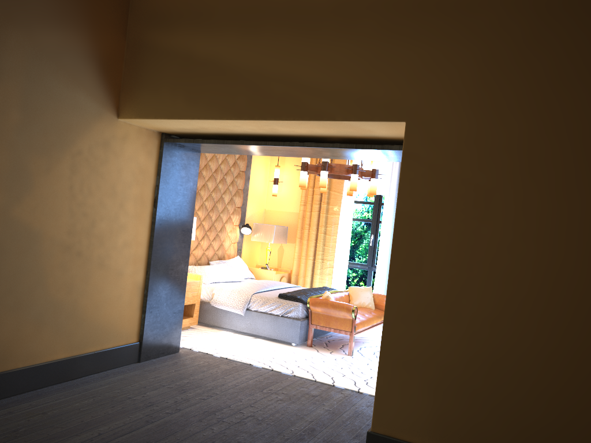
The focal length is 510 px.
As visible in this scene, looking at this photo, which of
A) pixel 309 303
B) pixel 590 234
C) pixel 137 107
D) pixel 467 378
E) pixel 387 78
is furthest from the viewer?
pixel 309 303

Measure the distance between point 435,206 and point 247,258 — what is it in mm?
5972

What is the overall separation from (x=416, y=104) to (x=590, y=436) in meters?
2.15

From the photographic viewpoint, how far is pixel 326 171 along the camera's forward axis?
241 inches

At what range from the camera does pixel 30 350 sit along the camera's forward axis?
3840mm

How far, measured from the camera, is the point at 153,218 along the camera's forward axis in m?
4.86

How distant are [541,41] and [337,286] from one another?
5.86 m

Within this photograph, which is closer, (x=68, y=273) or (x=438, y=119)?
(x=438, y=119)

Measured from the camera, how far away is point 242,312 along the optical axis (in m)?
6.38

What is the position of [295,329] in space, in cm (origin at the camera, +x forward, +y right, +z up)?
(614, 0, -116)

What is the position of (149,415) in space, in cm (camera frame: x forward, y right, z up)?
(366, -105, -131)

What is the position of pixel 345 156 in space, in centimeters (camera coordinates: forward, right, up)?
(447, 44, 66)

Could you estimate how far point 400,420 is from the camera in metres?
3.22

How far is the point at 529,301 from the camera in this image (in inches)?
115

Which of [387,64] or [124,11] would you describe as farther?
[124,11]

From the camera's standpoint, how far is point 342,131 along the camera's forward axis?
150 inches

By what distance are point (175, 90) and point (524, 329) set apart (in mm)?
3075

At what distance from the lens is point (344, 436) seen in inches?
144

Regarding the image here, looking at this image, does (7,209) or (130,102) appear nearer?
(7,209)

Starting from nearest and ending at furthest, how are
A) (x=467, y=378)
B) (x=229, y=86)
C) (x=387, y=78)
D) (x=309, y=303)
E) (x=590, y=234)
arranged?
(x=590, y=234) < (x=467, y=378) < (x=387, y=78) < (x=229, y=86) < (x=309, y=303)

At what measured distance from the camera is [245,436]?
3480 mm

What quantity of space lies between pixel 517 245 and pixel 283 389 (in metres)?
2.49

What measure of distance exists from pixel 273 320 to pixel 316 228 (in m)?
2.62
